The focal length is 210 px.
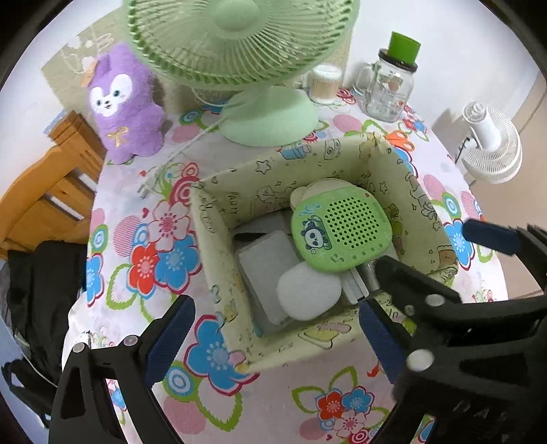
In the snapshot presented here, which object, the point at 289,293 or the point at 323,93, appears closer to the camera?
the point at 289,293

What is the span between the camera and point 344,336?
11.9cm

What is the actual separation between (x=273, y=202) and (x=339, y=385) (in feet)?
0.706

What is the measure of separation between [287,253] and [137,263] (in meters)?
0.204

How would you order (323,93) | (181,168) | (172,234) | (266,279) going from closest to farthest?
(266,279) < (172,234) < (181,168) < (323,93)

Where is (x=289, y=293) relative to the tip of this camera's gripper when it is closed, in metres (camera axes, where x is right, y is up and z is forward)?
(0.011, -0.011, 0.038)

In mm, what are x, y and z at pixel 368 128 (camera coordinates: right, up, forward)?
(169, 199, 316)

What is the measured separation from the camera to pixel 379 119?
1.060 feet

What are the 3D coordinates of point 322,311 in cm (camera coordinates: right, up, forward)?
(3.8, -6.0, 16.1)

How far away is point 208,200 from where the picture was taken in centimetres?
17.0

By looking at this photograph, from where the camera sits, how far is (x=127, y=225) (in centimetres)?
25.9

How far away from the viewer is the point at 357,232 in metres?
0.172

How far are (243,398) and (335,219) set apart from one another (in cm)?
21.3

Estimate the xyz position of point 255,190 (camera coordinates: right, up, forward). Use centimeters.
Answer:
(-1.8, 4.3, 18.5)

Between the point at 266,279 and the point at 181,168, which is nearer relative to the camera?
the point at 266,279

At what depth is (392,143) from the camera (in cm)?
30.3

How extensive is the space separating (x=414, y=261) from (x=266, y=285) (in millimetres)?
153

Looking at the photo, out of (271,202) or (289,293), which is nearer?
(289,293)

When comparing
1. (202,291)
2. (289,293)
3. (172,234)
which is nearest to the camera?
(289,293)

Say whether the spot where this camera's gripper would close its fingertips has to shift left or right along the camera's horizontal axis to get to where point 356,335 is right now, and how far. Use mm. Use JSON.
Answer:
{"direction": "right", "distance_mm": 52}

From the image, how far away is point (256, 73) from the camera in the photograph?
0.523 ft

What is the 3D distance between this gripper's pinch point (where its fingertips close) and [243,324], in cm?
3.9

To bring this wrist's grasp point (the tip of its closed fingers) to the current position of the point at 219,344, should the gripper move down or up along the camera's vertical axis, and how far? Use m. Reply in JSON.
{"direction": "down", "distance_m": 0.083}

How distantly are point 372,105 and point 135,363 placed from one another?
45.0 cm

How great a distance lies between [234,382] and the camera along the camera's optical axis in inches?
7.45

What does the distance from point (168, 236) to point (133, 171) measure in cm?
16.9

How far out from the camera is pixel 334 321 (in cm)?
15.4
